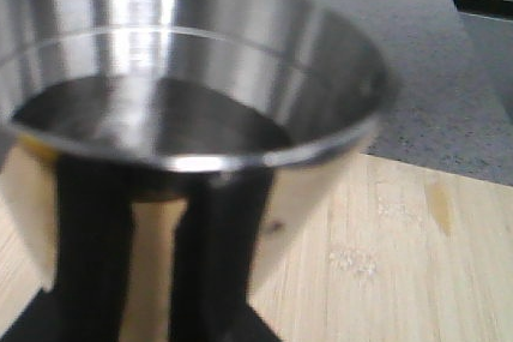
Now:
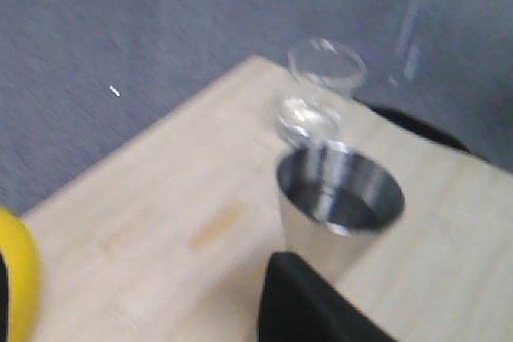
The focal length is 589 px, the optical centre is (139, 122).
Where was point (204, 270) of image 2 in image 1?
out of view
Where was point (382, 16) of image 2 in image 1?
hidden
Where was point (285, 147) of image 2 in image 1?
hidden
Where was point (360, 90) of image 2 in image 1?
hidden
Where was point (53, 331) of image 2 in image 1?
out of view
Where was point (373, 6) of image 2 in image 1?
out of view
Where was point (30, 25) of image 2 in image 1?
out of view
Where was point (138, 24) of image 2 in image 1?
out of view
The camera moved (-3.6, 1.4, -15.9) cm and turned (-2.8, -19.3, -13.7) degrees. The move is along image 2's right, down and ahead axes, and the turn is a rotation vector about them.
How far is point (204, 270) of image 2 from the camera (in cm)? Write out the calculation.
Match in image 1: out of view, so can't triangulate
Depth ≈ 33.2 cm
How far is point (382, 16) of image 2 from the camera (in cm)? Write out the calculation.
Match in image 1: hidden, so can't triangulate
Depth ≈ 64.0 cm
